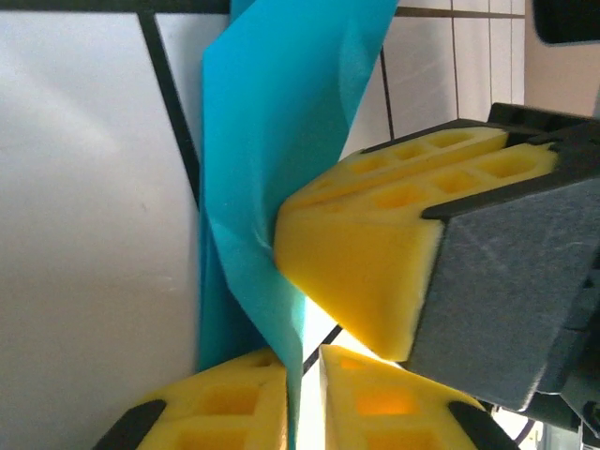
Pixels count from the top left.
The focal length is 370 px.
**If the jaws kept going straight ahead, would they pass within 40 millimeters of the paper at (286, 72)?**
No.

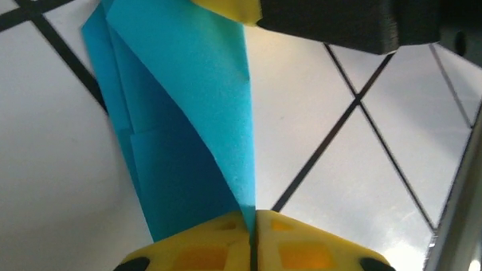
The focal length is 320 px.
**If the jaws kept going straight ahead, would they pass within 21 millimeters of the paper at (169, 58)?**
No.

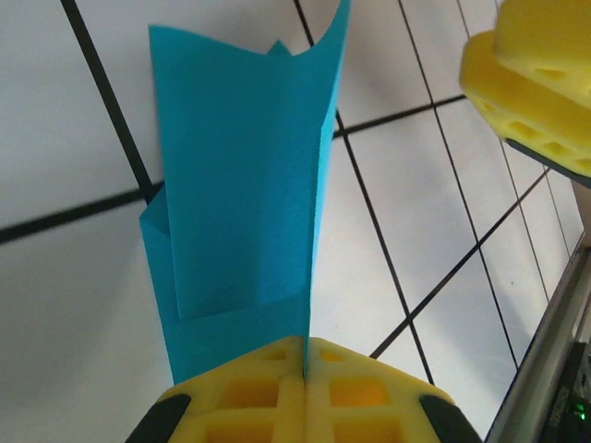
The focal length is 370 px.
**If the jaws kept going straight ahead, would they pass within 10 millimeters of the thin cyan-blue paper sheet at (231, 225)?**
No.

